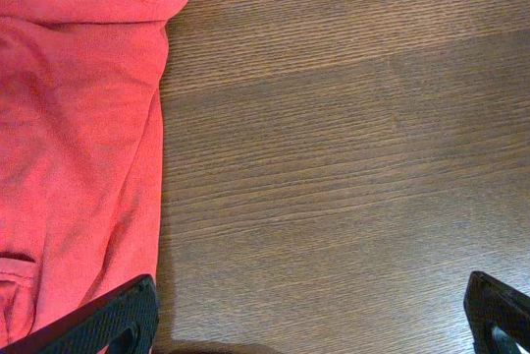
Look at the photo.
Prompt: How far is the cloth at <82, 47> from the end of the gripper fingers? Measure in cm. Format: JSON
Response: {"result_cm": 21.4}

